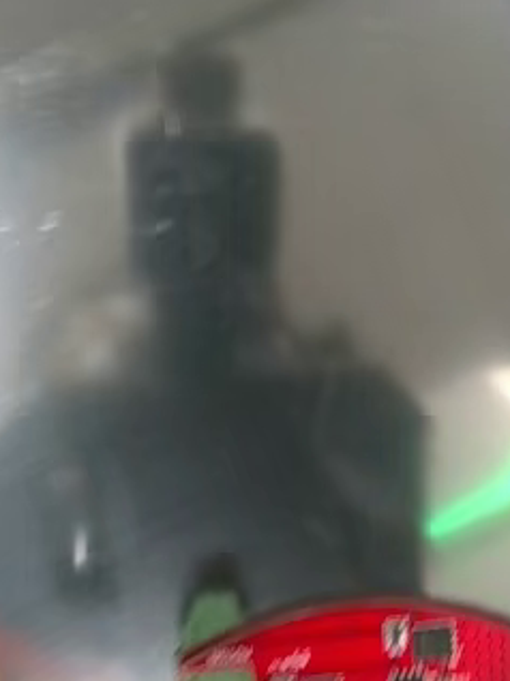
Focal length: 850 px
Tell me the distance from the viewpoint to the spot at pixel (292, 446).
119 mm
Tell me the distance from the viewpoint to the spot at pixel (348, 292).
116 mm
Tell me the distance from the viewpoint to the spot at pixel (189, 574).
122 mm
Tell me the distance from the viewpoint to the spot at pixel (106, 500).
119 mm
